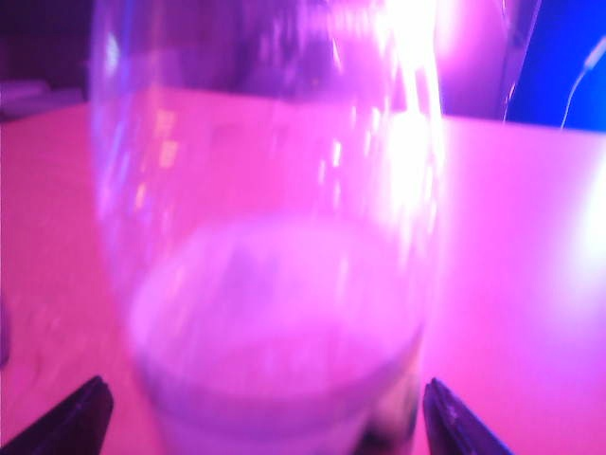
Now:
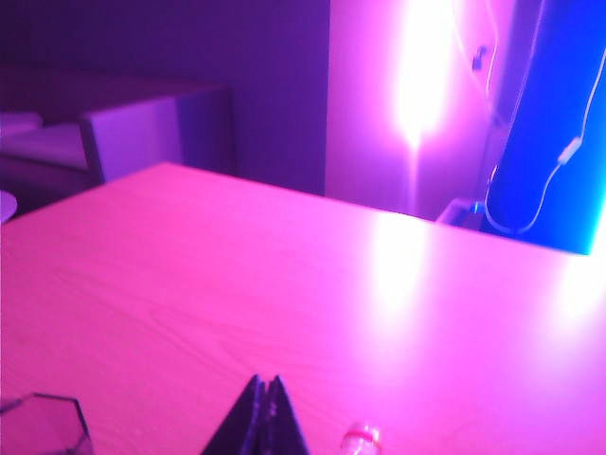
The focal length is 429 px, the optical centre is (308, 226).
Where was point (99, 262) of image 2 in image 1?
[65, 153]
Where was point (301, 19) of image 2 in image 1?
out of view
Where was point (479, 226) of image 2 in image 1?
hidden
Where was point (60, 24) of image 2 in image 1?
out of view
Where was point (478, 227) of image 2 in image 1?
hidden
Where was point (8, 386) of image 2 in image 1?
out of view
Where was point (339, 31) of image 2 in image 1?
out of view
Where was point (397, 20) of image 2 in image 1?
out of view
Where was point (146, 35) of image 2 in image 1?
out of view
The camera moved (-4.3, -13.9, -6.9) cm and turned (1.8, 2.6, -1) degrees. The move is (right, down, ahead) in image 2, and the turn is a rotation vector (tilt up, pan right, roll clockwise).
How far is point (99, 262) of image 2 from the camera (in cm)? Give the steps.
Same point in image 1: (65, 153)
Lens distortion: small
Without the rotation = (65, 153) rotated by (-1.8, -2.6, 1) degrees = (41, 161)
Parallax in y = 161 − 262 = -101 px
Pixels from centre = 161 − 226 = -65 px
Depth = (focal length × move down − pixels from centre × move ahead) ÷ parallax = (429 × (-13.9) − (-65) × (-6.9)) ÷ (-101) = (-5963.1 − 448.5) ÷ (-101) = -6411.6 ÷ (-101) = 63.5 cm
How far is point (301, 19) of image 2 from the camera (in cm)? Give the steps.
Same point in image 1: out of view, so can't triangulate
Depth ≈ 174.9 cm
